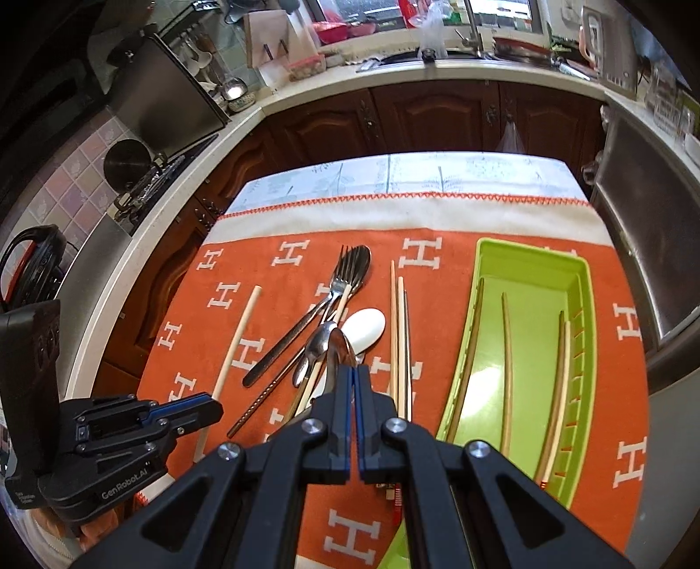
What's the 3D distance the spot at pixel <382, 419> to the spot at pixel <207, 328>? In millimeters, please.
Close to 323 mm.
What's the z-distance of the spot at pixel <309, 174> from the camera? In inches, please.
19.1 in, roughly.
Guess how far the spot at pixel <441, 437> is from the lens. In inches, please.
The depth is 5.8 in.
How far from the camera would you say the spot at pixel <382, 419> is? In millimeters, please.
Depth: 81 mm.
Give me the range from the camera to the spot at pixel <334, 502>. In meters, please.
Depth: 0.172 m.
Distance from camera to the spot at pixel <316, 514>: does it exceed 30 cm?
No.
